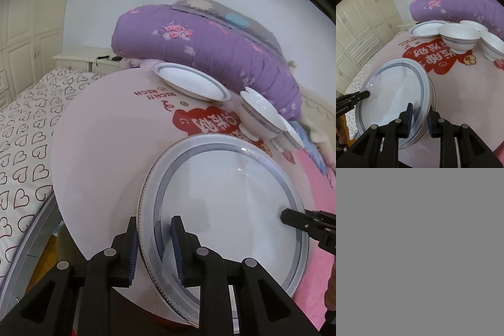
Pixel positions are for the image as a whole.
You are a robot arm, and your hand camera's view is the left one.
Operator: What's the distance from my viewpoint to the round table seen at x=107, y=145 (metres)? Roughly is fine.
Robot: 0.20 m
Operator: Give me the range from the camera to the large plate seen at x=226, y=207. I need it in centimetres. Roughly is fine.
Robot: 17 cm
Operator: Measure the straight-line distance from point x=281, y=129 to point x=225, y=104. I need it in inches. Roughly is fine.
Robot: 6 in
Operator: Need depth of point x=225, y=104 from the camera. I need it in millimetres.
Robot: 372 mm
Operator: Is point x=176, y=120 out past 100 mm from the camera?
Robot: yes
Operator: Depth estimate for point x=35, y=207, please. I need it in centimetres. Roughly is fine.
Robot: 46 cm
